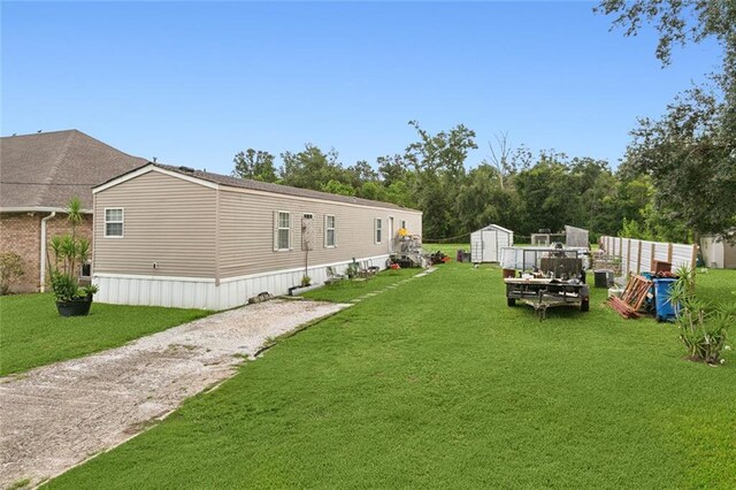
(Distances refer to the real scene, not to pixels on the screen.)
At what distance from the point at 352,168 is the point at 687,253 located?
197ft

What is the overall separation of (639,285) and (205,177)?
1039 centimetres

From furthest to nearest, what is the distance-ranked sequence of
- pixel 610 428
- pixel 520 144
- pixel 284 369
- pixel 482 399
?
pixel 520 144
pixel 284 369
pixel 482 399
pixel 610 428

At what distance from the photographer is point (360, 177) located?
2662 inches

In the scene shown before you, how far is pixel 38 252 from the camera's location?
14.4 m

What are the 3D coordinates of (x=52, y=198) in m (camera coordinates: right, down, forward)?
(-10.21, -1.51, 14.92)

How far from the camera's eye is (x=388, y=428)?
4.18 meters

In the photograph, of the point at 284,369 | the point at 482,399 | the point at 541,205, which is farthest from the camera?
the point at 541,205

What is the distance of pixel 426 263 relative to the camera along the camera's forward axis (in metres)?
22.7

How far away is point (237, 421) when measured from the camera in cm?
447

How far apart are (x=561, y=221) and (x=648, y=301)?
3676 centimetres

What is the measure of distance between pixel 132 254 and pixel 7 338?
3927mm

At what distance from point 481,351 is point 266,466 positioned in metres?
4.06

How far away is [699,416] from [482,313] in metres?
5.64

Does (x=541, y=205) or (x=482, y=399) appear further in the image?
(x=541, y=205)

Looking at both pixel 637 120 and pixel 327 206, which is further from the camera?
pixel 327 206

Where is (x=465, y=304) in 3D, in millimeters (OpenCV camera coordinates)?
(2352, 1433, 11172)

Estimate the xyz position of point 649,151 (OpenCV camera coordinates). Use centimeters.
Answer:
(689, -230, 1130)

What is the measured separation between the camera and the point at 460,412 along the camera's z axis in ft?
14.8

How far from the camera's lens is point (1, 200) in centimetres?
1482

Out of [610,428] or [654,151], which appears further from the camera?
[654,151]

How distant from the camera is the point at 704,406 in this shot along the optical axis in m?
4.53

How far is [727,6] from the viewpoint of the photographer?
8281 mm
